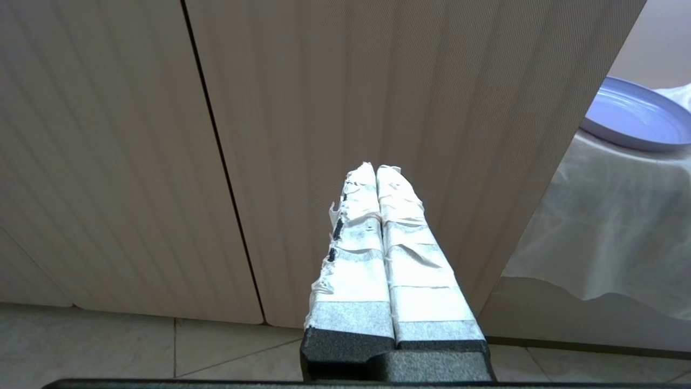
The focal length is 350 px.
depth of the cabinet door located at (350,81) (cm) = 37
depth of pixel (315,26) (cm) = 34
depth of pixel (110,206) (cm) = 52
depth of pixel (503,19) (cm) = 32
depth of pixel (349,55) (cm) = 35
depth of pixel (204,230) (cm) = 54
